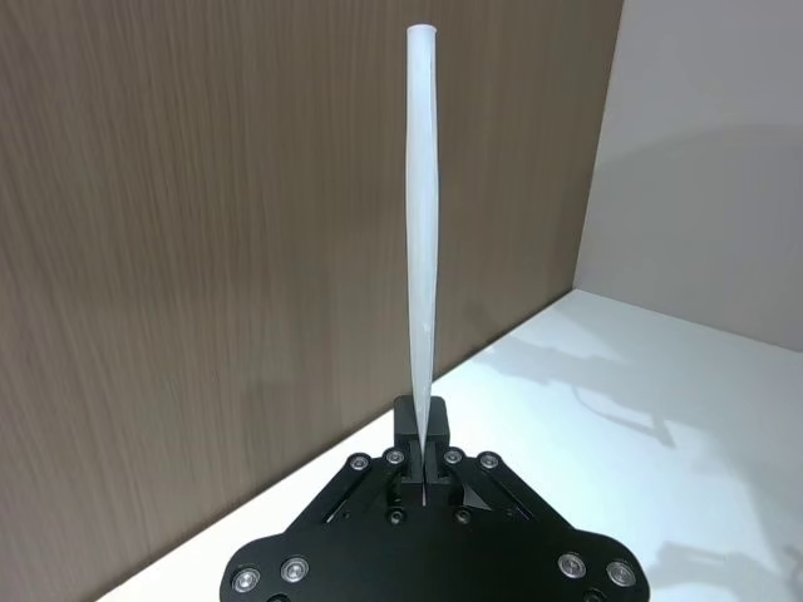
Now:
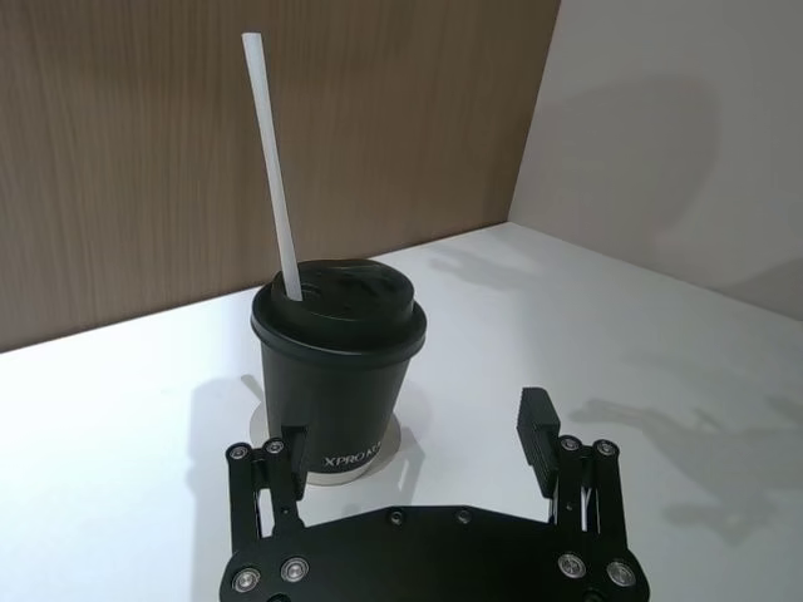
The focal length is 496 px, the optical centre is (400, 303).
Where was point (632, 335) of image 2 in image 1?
[767, 456]
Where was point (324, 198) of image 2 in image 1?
[387, 335]
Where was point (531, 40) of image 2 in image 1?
[585, 102]
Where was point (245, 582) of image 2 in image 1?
on the gripper
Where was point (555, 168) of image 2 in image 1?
[621, 230]
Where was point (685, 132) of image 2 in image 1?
[778, 185]
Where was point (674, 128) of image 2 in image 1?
[763, 181]
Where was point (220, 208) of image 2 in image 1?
[277, 387]
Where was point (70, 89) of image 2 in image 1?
[98, 326]
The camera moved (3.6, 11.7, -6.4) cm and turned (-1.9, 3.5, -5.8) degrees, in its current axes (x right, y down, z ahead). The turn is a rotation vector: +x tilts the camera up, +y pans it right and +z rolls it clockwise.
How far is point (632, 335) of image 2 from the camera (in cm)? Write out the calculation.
In image 1: (767, 456)
Lens distortion: small
Without the rotation = (767, 456) rotated by (1.9, -3.5, 5.8) degrees = (703, 465)
Disparity in y = 465 - 335 = 130 px
Pixels from centre = 465 - 303 = 162 px
Depth = (focal length * move down - pixels from centre * move ahead) / disparity = (496 * 11.7 - 162 * (-6.4)) / 130 = (5803.2 - (-1036.8)) / 130 = 6840 / 130 = 52.6 cm
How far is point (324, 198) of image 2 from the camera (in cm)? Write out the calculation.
In image 1: (387, 335)
Lens distortion: small
Without the rotation = (387, 335) rotated by (1.9, -3.5, 5.8) degrees = (354, 316)
Disparity in y = 316 - 198 = 118 px
Pixels from centre = 316 - 303 = 13 px
Depth = (focal length * move down - pixels from centre * move ahead) / disparity = (496 * 11.7 - 13 * (-6.4)) / 118 = (5803.2 - (-83.2)) / 118 = 5886.4 / 118 = 49.9 cm
